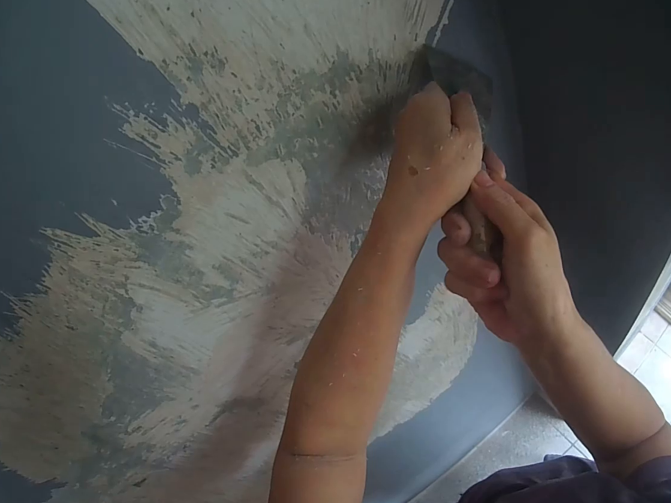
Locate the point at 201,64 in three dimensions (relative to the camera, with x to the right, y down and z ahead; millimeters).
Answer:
(-81, -105, 182)

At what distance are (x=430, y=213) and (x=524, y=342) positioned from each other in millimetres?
103

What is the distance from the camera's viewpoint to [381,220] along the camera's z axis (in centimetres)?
22.3

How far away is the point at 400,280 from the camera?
0.753 ft

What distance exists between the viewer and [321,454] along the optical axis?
25.8 centimetres

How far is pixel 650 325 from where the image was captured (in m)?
1.216

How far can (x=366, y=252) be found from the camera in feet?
0.762

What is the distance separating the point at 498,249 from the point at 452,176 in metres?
0.052

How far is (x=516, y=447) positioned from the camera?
4.230 feet

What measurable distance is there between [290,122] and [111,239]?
0.142 meters

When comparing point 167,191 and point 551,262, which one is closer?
point 551,262

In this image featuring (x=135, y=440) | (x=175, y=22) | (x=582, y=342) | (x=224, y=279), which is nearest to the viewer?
(x=175, y=22)

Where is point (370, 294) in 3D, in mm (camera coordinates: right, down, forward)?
(22, 27, 230)

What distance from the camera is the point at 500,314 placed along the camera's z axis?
21.1cm

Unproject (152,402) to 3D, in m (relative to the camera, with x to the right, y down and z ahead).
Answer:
(-0.180, 0.140, 0.299)

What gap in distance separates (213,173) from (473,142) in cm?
16.4

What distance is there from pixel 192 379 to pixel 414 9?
0.355 metres

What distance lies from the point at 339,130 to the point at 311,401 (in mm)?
196

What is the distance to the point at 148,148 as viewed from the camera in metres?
0.193

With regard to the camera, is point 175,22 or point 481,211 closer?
point 175,22

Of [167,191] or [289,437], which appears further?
[289,437]

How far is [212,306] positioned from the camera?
0.924ft

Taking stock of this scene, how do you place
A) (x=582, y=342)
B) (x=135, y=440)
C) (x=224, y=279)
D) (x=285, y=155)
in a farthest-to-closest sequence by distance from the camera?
(x=135, y=440), (x=224, y=279), (x=285, y=155), (x=582, y=342)
